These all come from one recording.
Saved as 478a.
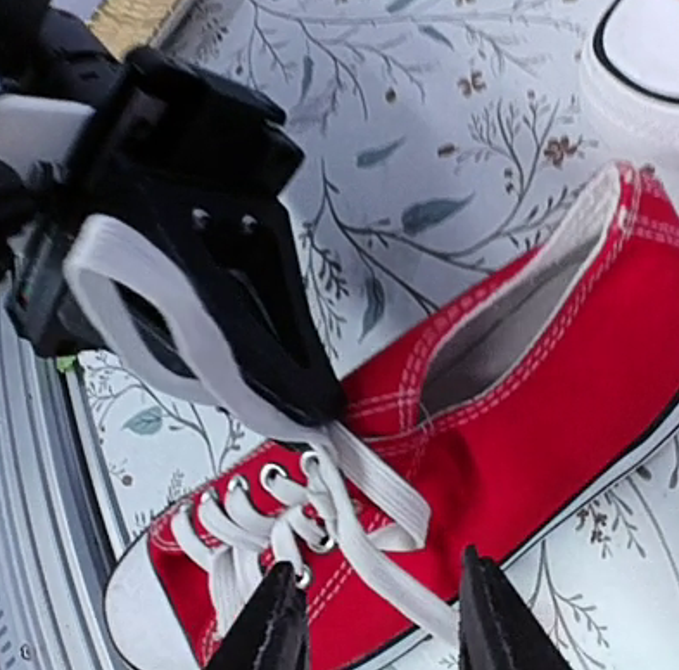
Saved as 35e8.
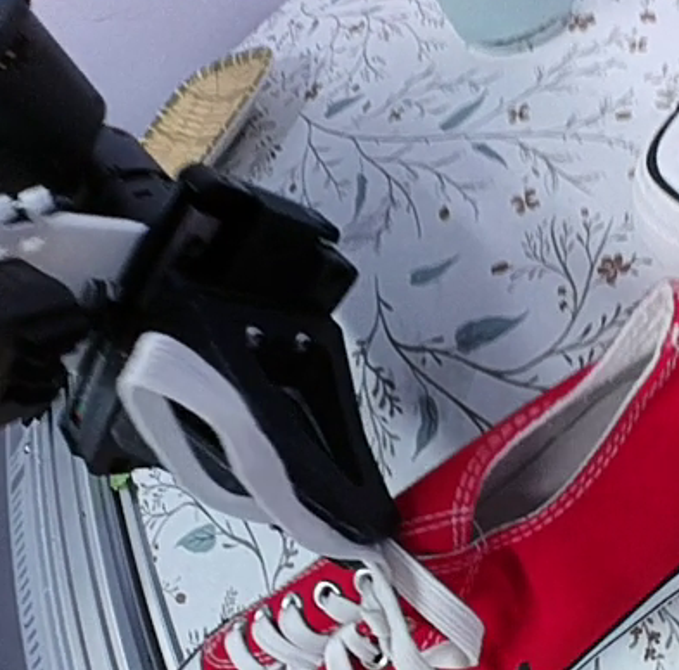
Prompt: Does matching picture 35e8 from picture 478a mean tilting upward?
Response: yes

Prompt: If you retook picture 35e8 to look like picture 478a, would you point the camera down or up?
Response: down

